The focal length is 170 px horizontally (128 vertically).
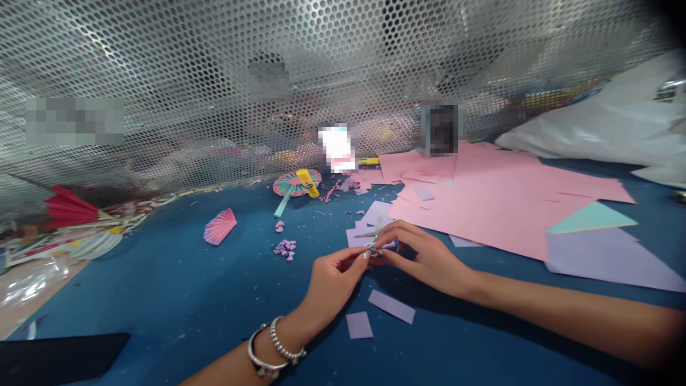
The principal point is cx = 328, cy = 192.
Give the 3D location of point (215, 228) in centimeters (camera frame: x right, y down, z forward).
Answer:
(-25.9, 11.0, 38.5)

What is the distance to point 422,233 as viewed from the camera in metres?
0.210

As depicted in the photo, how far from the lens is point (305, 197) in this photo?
0.428 meters

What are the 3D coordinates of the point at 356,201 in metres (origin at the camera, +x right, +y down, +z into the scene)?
(0.063, 0.025, 0.379)

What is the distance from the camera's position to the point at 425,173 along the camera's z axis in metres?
0.398

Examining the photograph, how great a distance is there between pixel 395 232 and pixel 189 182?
670 millimetres

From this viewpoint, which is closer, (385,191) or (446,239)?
(446,239)

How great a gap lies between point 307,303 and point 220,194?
19.18 inches

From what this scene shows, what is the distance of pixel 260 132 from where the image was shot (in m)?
0.418

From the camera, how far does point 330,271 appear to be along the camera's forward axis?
0.208 metres

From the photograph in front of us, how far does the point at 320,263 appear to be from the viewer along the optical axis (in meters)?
0.220

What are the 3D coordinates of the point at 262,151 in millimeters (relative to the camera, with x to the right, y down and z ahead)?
(-187, -155, 472)

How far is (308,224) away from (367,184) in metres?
0.190

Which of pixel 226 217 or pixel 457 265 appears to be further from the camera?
pixel 226 217

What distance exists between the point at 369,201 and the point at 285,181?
25.6 centimetres

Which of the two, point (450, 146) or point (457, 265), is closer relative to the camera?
point (457, 265)

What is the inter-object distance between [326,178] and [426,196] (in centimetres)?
25.0

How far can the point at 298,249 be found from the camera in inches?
12.20

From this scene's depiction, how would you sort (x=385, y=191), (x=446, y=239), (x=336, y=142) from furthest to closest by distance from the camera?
(x=336, y=142) → (x=385, y=191) → (x=446, y=239)

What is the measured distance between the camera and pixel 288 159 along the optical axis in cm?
51.5

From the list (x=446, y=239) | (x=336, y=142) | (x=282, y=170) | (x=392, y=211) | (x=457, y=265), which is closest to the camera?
(x=457, y=265)

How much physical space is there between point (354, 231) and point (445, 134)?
0.393 meters

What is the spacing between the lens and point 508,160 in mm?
386
